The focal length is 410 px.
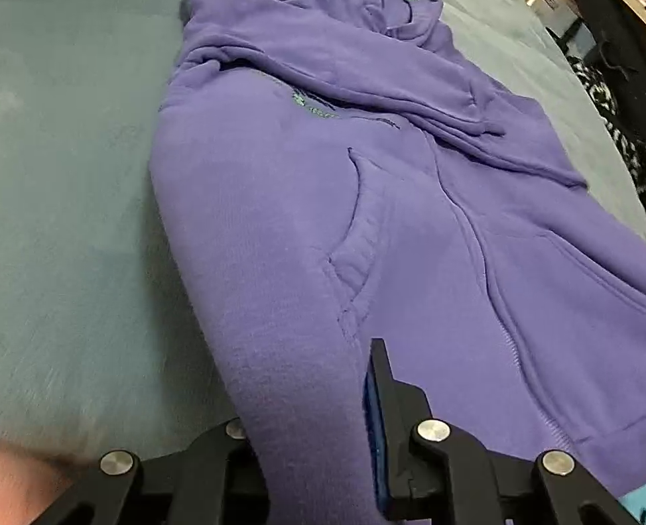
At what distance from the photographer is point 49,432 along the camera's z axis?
0.158 meters

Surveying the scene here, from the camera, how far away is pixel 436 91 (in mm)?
366

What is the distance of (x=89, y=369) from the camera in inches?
7.16

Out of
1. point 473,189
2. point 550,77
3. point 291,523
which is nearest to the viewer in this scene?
point 291,523

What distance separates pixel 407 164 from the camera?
290 mm

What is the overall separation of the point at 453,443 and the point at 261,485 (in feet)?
0.129

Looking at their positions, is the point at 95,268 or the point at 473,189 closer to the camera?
the point at 95,268

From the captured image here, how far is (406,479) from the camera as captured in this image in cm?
7.1

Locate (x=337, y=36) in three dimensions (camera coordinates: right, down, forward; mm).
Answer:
(13, -214, 345)

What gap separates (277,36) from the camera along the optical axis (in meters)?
0.316

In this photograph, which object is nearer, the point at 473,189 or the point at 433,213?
the point at 433,213

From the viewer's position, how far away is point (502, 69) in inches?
21.84

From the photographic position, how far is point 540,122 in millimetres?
457

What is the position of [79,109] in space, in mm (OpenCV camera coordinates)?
(-179, -110, 246)

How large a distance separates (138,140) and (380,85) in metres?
0.204

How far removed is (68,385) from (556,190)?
0.451 meters

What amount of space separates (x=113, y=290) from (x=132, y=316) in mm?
19

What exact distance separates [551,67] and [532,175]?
1.596 feet

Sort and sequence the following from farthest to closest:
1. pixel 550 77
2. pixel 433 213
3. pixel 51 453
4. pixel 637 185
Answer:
pixel 637 185, pixel 550 77, pixel 433 213, pixel 51 453

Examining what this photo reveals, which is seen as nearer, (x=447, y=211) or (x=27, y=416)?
(x=27, y=416)

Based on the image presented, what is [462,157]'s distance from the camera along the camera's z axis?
344mm

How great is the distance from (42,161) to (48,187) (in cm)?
2.3

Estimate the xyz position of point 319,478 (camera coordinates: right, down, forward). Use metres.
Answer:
(-0.001, 0.043, 0.073)
